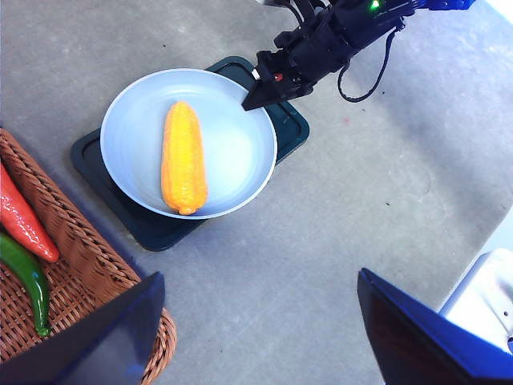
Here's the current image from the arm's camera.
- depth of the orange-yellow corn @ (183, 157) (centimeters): 39.6
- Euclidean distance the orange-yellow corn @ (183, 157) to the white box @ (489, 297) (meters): 0.418
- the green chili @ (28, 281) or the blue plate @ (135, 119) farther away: blue plate
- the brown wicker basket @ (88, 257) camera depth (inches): 13.1
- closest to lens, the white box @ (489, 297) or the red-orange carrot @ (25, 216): red-orange carrot
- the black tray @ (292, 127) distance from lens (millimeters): 505
